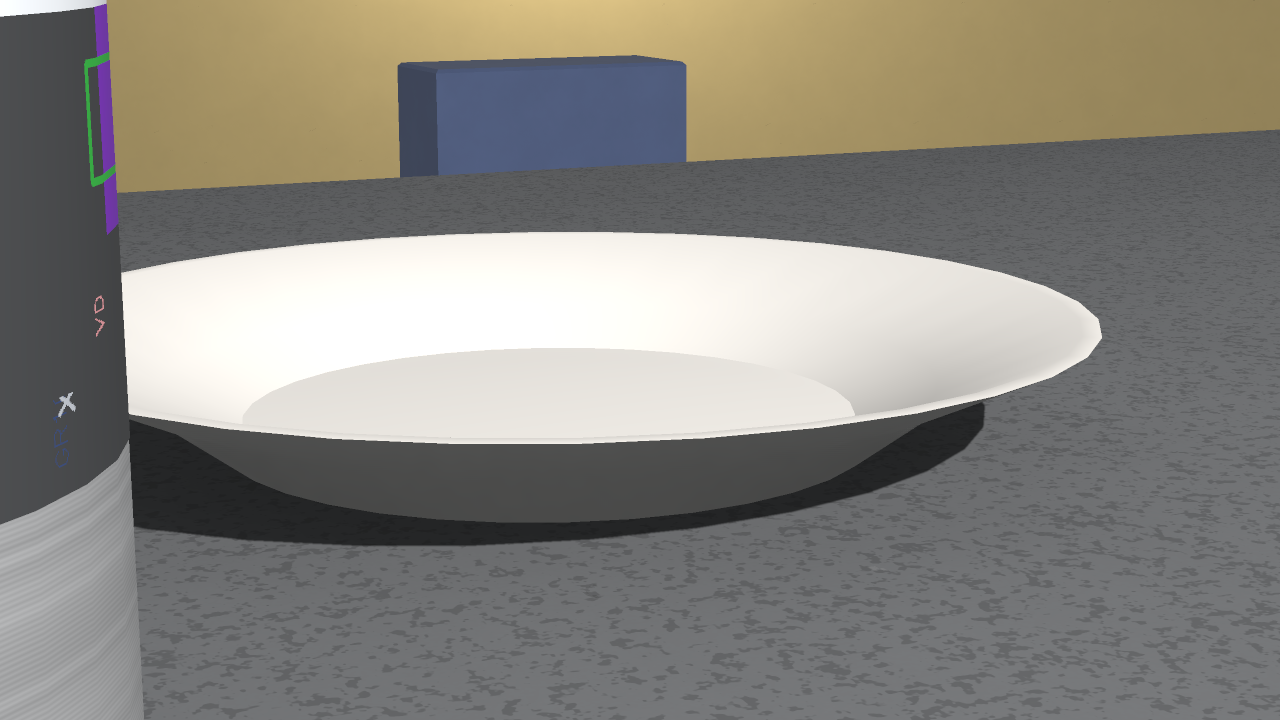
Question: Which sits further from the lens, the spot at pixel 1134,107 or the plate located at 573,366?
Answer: the spot at pixel 1134,107

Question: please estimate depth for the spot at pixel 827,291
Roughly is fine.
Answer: 396 mm

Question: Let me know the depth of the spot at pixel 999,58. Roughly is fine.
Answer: 3487 mm

